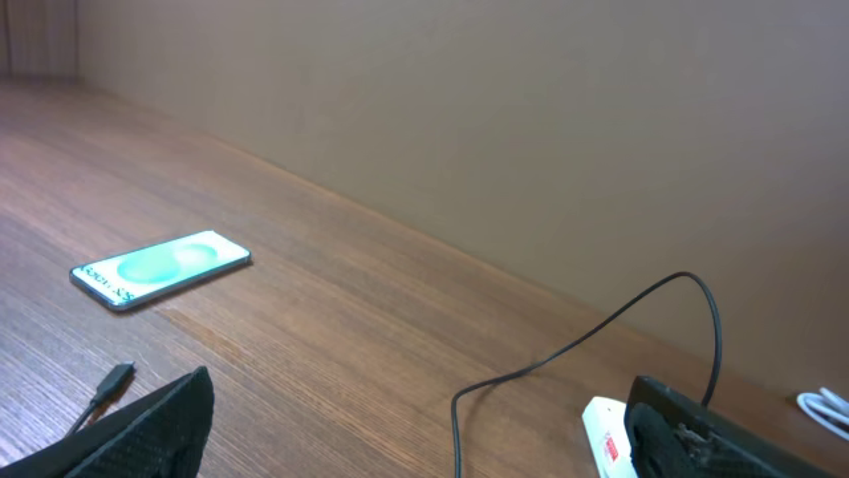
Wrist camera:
How far off is the phone near [130, 278] from whoever took this picture in millimeters? A rough figure will do. Number only.
Answer: 373
Sideways move to line up with the phone near [130, 278], please. Use millimeters. A rough figure will do. Number only. Count left as positive.
Answer: +255
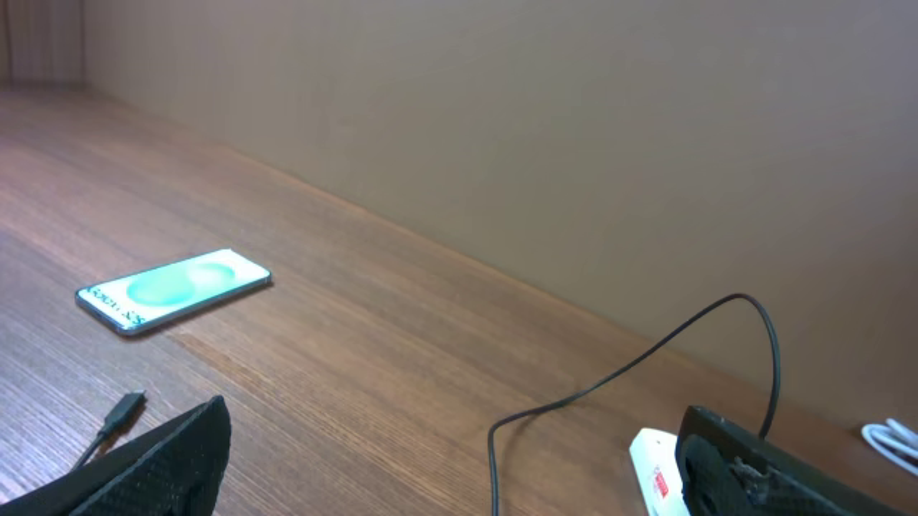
How far off is the phone near [141, 300] from whoever took this picture in millimeters? A rough figure will do. Number only.
Answer: 373
Sideways move to line up with the phone near [141, 300], please. Use millimeters. A rough figure will do. Number only. Positive means left.
Answer: +255
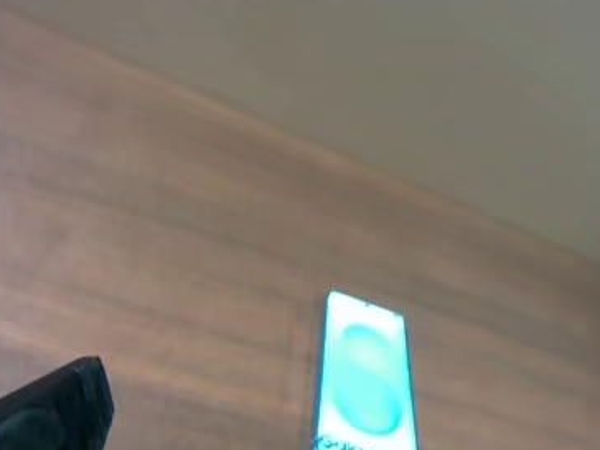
How far off is the phone near [366, 442] from whoever took this picture in millimeters? A rough figure will do. Number only.
Answer: 321
Sideways move to line up with the phone near [366, 442], please. Use millimeters. A rough figure will do. Number only. Count left as positive.
Answer: +6
